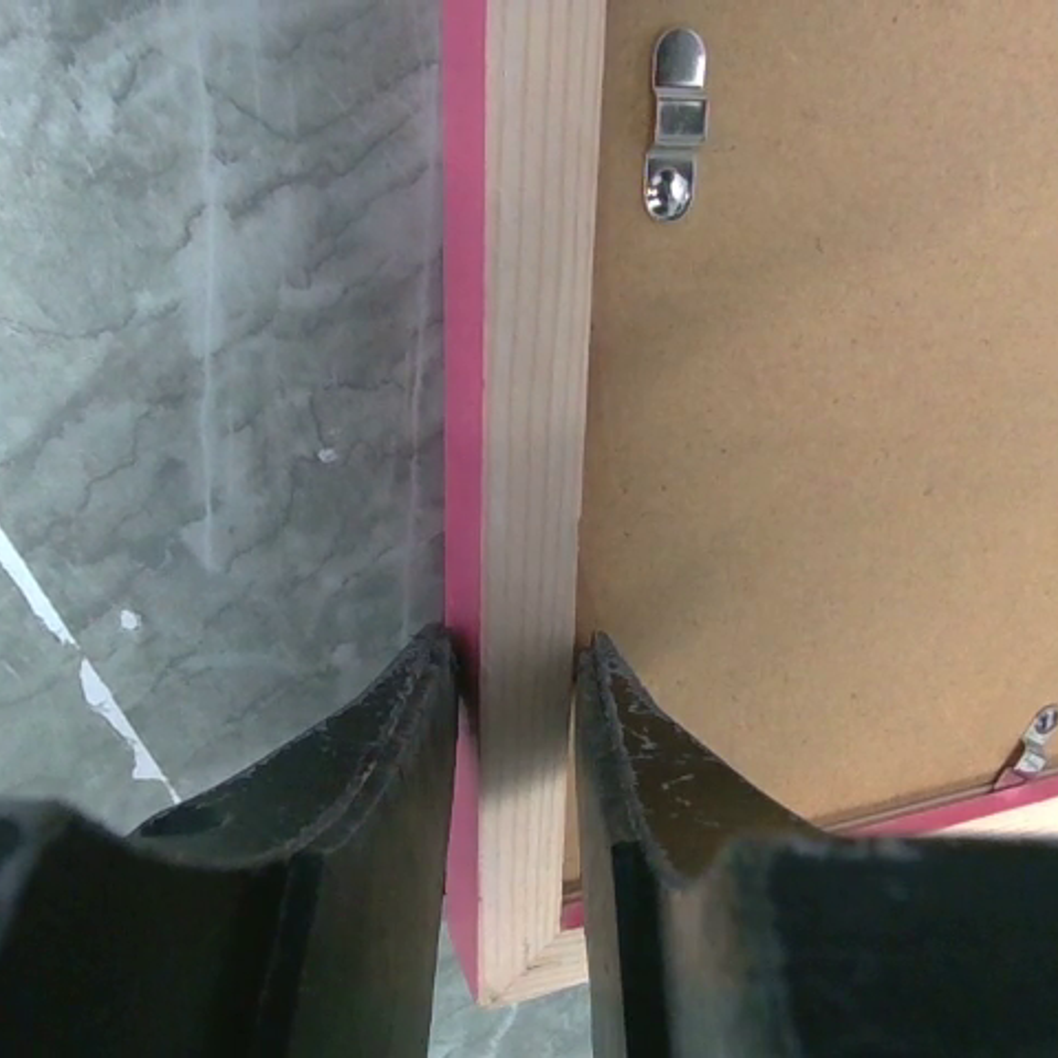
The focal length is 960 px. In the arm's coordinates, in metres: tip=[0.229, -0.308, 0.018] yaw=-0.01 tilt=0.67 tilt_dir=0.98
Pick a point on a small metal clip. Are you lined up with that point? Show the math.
Small metal clip: pixel (682, 109)
Going straight down, the gripper lands at: (520, 646)
Gap right in the image ~ 0.021 m
Gap up in the image ~ 0.078 m
Image right, in the arm's axes = (cos(yaw), sin(yaw)) = (cos(-0.01), sin(-0.01)) = (1.000, -0.010)
Image up, in the arm's axes = (-sin(yaw), cos(yaw)) = (0.010, 1.000)
Move = gap right * image right + gap up * image up = 0.021 * (1.000, -0.010) + 0.078 * (0.010, 1.000) = (0.022, 0.078) m
Goal = tip + move = (0.229, -0.308) + (0.022, 0.078) = (0.251, -0.230) m
Distance to move = sqrt(0.022**2 + 0.078**2) = 0.081 m
Lined up (within 0.02 m)? 0.081 >= 0.02, so no
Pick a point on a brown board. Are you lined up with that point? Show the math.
Brown board: pixel (1045, 342)
Going straight down, the gripper lands at: (520, 646)
Gap right in the image ~ 0.098 m
Gap up in the image ~ 0.043 m
Image right, in the arm's axes = (cos(yaw), sin(yaw)) = (cos(-0.01), sin(-0.01)) = (1.000, -0.010)
Image up, in the arm's axes = (-sin(yaw), cos(yaw)) = (0.010, 1.000)
Move = gap right * image right + gap up * image up = 0.098 * (1.000, -0.010) + 0.043 * (0.010, 1.000) = (0.098, 0.042) m
Goal = tip + move = (0.229, -0.308) + (0.098, 0.042) = (0.327, -0.266) m
Distance to move = sqrt(0.098**2 + 0.042**2) = 0.107 m
Lined up (within 0.02 m)? 0.107 >= 0.02, so no
